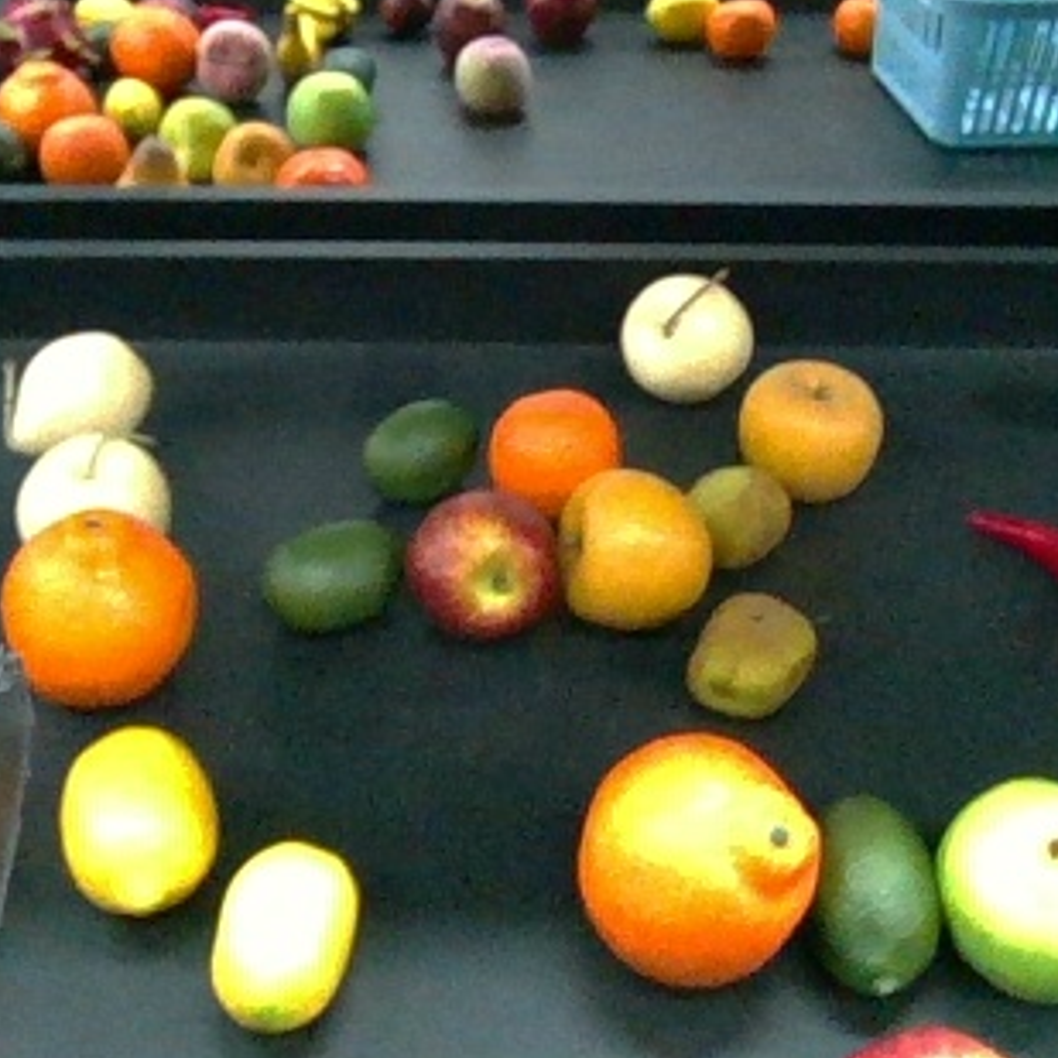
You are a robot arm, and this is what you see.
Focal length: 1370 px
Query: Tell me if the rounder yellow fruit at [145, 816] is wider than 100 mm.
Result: No
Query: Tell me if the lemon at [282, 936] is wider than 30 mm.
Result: Yes
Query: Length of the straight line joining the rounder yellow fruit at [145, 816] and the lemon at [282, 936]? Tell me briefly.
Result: approx 83 mm
